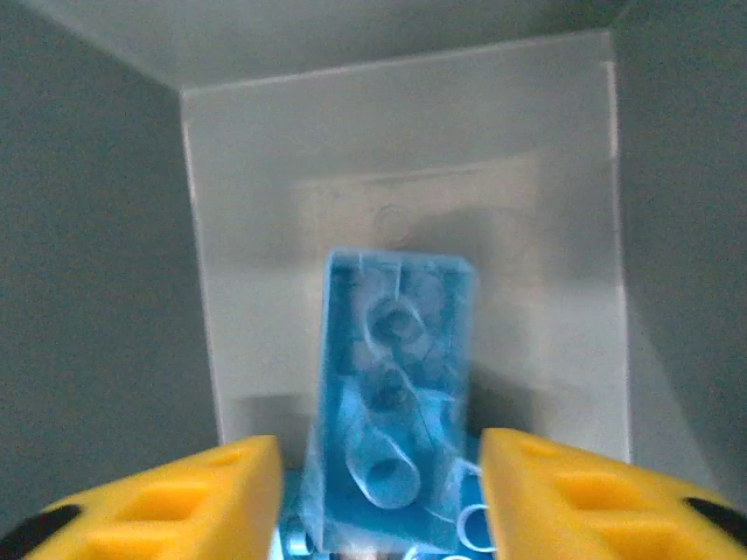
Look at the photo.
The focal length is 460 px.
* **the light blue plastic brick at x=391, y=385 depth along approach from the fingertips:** 0.023 metres.
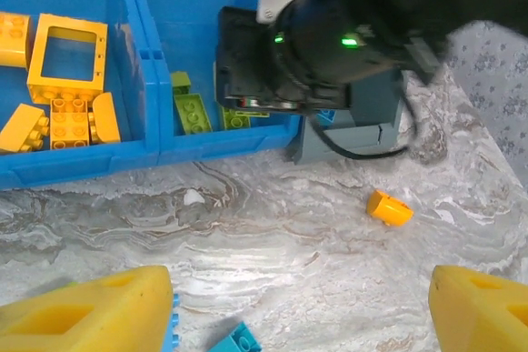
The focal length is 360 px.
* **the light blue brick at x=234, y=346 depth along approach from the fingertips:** 0.129 metres.
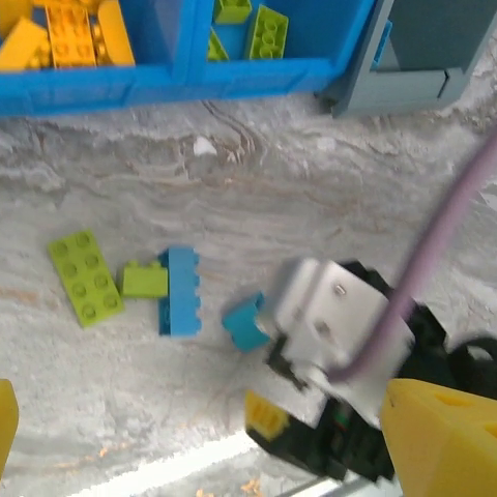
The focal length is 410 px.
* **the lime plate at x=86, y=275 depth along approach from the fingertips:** 0.176 metres.
